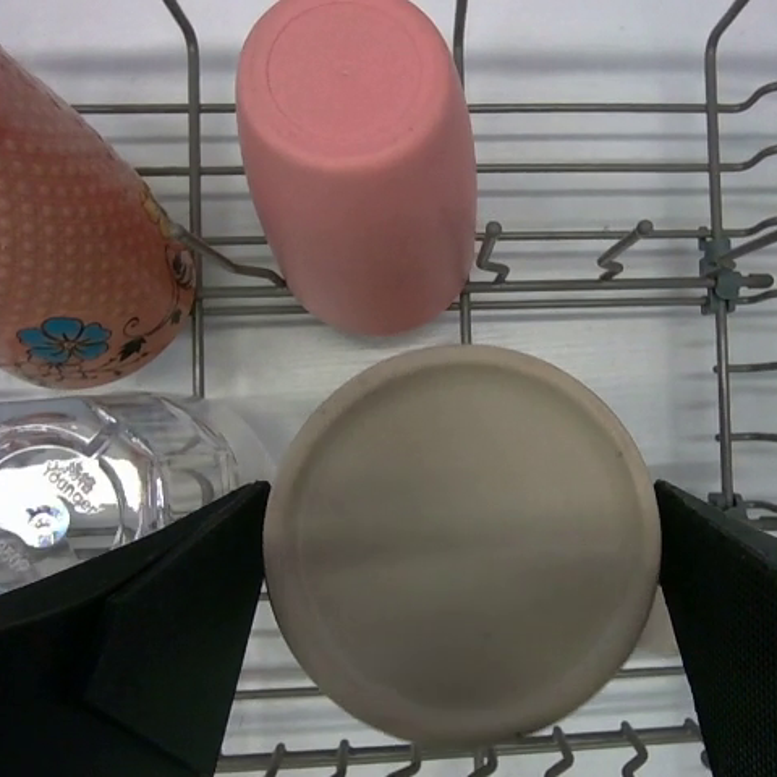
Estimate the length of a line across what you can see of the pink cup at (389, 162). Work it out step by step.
Physical size ~ 6.1 cm
Opposite edges: (247, 177), (474, 154)
Size in pixels = sqrt((474 - 247)**2 + (177 - 154)**2) = 228 px
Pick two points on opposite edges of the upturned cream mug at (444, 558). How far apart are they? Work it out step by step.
Physical size ~ 7.5 cm
Opposite edges: (299, 665), (623, 427)
Size in pixels = sqrt((623 - 299)**2 + (665 - 427)**2) = 402 px
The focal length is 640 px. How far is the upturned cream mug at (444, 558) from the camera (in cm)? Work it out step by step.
Distance from the camera = focal length * physical size / size in pixels = 640 * 7.5 / 402 = 11.9 cm
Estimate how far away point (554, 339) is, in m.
0.296
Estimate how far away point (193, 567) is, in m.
0.108
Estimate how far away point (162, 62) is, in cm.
28.4
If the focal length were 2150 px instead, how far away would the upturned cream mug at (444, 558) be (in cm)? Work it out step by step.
Distance from the camera = focal length * physical size / size in pixels = 2150 * 7.5 / 402 = 40.1 cm
